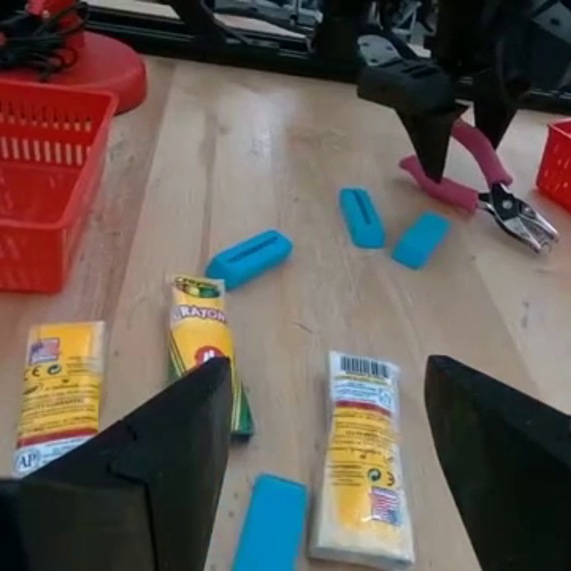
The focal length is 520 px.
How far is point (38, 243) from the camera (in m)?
0.25
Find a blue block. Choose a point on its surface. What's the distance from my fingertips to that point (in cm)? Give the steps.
Where the fingertips would meet: pixel (329, 377), depth ≈ 10.9 cm
Blue block: pixel (276, 524), depth ≈ 19.8 cm
Ahead = object depth - fingertip depth = 19.8 - 10.9 = 8.9 cm
Right of the fingertips ≈ -1.1 cm
Down from the fingertips ≈ 7.2 cm
Straight-line distance = √(ahead² + right² + down²) = √(8.9² + (-1.1)² + 7.2²) = 11.5 cm
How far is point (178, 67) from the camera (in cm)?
54.2
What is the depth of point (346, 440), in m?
0.22
